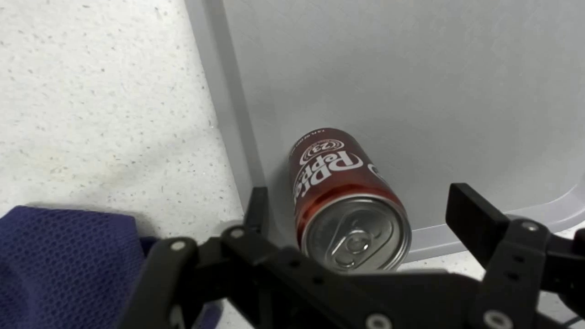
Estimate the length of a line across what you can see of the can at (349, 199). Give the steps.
Real size ≈ 5.2 cm
Edge pixels: (294, 205), (395, 194)
Apparent size = √((395 − 294)² + (205 − 194)²) = 102 px
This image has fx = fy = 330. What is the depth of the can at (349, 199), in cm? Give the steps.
Distance from the camera = focal length × real size / apparent size = 330 × 5.2 / 102 = 16.8 cm
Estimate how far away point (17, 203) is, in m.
0.254
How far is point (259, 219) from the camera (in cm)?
12.8
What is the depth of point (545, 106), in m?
0.256
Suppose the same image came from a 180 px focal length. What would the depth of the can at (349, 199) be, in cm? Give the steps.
Distance from the camera = focal length × real size / apparent size = 180 × 5.2 / 102 = 9.2 cm
